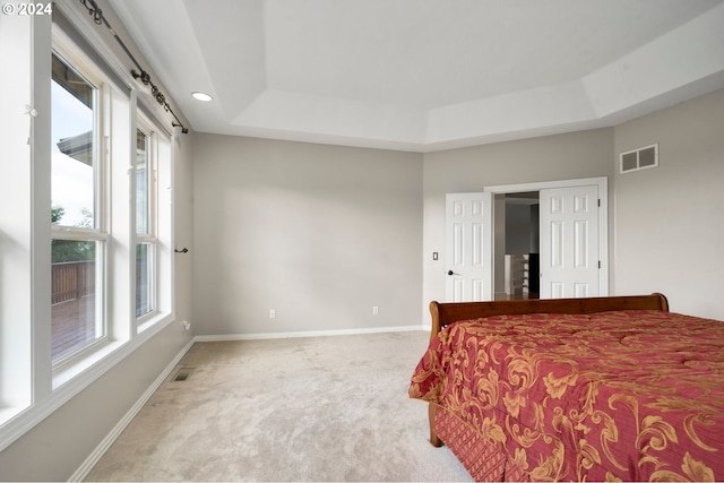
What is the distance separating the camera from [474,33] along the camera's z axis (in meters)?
2.51

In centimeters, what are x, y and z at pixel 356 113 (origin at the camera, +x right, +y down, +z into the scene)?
(-6, -160, 378)

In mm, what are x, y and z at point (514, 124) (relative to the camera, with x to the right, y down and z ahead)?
(1811, -1386, 3590)

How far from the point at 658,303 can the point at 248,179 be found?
4225mm

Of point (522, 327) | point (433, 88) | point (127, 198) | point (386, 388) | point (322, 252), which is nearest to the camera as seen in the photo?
point (522, 327)

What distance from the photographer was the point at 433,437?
1792 mm

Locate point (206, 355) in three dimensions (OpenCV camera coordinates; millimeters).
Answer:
(-1697, 1246, 3291)

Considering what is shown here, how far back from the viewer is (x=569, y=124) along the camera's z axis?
137 inches

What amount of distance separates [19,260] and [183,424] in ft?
4.66

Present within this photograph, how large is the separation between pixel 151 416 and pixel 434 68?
12.5ft

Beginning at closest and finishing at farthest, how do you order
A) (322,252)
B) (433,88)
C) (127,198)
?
(127,198)
(433,88)
(322,252)

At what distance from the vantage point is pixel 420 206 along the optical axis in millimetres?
4441

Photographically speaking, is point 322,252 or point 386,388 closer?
point 386,388

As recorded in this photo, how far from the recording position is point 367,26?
242cm

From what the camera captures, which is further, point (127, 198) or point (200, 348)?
point (200, 348)

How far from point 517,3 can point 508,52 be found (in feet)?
2.03

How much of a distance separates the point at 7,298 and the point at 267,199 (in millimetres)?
2885

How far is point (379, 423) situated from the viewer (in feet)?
6.72

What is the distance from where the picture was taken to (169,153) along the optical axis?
2.94m

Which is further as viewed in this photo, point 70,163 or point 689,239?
point 689,239

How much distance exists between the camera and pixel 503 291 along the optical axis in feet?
25.4

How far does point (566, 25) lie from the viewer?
7.89 ft

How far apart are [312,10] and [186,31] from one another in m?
0.90
